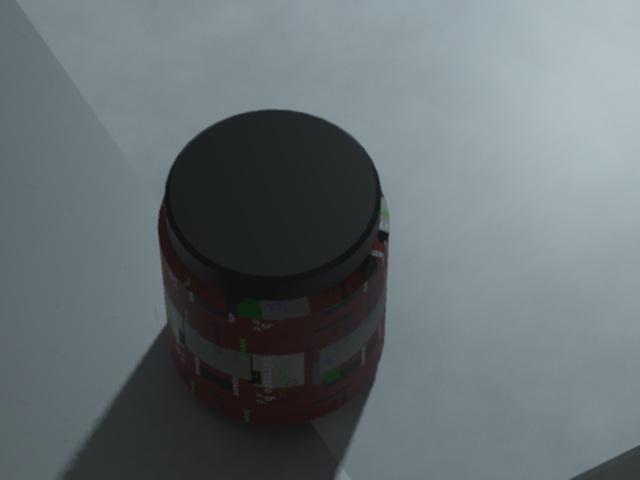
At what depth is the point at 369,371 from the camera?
2.887ft

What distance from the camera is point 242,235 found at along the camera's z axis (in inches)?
31.85

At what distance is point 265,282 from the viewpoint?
799mm

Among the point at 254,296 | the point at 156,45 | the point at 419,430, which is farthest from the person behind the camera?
the point at 156,45

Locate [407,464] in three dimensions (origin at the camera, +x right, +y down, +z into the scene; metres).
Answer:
(0.034, 0.088, 0.871)

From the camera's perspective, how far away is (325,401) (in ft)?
2.848

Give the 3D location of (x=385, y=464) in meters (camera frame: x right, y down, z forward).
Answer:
(0.026, 0.088, 0.871)

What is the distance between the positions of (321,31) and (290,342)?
0.217m

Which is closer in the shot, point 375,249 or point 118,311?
point 375,249

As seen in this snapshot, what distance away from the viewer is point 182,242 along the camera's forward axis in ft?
2.654

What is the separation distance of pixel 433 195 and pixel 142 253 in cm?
12.6

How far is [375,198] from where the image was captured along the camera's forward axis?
81.9cm

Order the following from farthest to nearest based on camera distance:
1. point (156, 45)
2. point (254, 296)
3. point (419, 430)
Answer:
1. point (156, 45)
2. point (419, 430)
3. point (254, 296)

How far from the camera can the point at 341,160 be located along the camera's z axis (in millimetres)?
829

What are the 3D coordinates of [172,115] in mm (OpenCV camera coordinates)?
(-64, -54, 971)

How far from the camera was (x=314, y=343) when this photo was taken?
32.69 inches

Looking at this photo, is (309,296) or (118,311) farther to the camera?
(118,311)

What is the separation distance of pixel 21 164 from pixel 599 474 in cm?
28.0

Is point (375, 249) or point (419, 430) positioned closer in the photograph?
point (375, 249)

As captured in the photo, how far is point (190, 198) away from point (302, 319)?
0.060m

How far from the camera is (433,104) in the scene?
975 mm

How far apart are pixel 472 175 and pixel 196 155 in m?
0.165

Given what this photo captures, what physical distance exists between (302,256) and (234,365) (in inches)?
2.46
